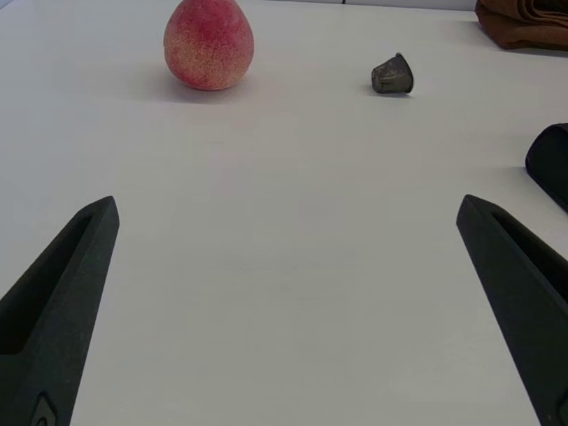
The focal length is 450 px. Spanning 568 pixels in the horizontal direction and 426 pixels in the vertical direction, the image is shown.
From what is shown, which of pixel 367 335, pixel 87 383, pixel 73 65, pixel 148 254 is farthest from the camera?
pixel 73 65

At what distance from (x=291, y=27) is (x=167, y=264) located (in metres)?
0.382

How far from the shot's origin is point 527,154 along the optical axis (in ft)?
1.076

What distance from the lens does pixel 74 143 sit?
1.044 ft

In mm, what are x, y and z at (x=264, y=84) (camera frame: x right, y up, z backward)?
(-18, 114, -408)

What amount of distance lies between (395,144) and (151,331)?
0.743 feet

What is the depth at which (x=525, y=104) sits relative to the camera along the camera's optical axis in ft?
1.336

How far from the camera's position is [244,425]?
0.173 metres

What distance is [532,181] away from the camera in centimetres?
31.9

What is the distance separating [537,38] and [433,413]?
1.507 ft

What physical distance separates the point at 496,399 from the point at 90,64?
16.57 inches

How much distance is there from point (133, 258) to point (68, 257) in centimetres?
14.9

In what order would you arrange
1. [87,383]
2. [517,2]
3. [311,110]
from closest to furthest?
[87,383] → [311,110] → [517,2]

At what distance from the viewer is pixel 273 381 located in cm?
18.9

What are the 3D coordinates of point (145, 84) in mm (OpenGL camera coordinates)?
(-122, 113, -395)

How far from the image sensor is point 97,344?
196mm

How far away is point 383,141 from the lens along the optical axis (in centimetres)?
34.5

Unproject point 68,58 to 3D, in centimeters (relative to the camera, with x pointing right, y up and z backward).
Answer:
(-21.1, 15.0, -43.2)

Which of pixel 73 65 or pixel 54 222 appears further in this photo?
pixel 73 65

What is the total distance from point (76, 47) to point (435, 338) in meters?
0.436

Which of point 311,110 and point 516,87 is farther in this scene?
point 516,87

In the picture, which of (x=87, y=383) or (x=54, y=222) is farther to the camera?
(x=54, y=222)

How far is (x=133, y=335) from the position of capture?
200 millimetres
